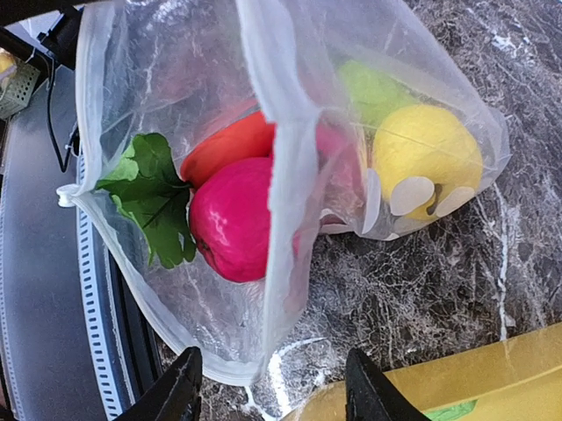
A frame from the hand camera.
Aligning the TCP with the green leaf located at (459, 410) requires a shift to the right.
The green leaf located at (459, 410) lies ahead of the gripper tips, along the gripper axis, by 1.3 centimeters.
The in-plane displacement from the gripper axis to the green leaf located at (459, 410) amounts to 12.9 centimeters right and 10.2 centimeters down.
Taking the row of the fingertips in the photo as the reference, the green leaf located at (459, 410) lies below it.
